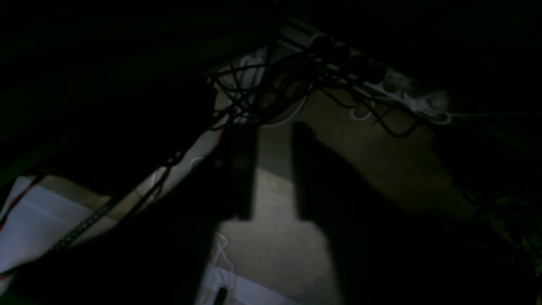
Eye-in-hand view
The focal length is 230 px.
Can you estimate how far the surface at (427, 101) is from the surface at (446, 96) (cm)? Round it.

About 4 cm.

110 cm: is the power strip at (406, 93) farther than that from the camera? Reply YES or NO. Not visible? Then just say "unknown".

NO

